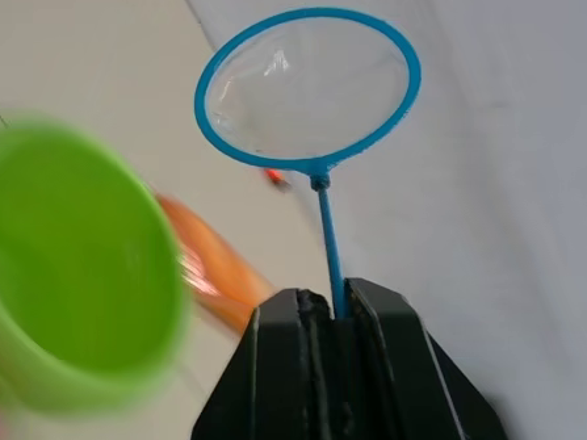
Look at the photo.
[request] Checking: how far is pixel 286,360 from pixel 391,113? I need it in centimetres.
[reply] ~12.6 centimetres
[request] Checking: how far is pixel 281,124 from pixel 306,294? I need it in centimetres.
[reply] ~10.4 centimetres
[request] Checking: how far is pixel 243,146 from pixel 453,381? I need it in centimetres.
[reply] ~12.7 centimetres
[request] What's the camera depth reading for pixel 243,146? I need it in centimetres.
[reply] ~17.7 centimetres
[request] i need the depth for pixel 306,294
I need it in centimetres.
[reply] ~8.6 centimetres
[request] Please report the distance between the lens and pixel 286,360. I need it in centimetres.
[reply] ~6.7 centimetres
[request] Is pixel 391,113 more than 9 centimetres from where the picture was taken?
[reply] yes
